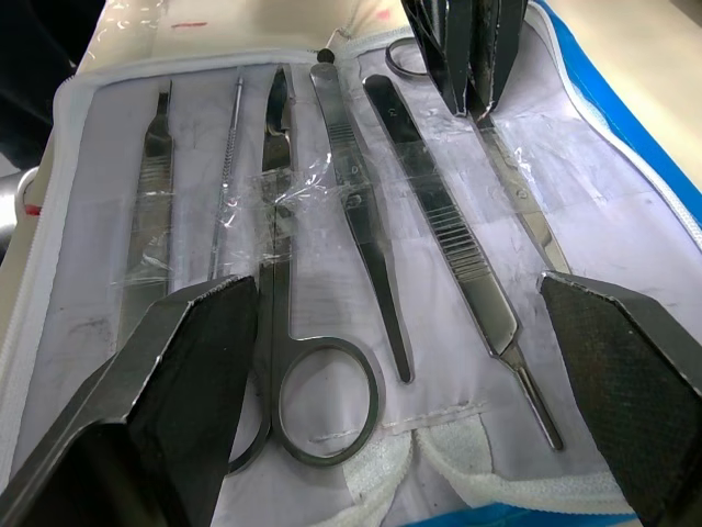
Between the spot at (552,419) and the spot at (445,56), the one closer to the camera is the spot at (552,419).
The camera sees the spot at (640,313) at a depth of 69 millimeters.
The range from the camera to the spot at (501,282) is 101 millimeters.
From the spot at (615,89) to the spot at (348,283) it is 105 millimeters.
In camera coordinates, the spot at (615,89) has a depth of 132 millimeters.
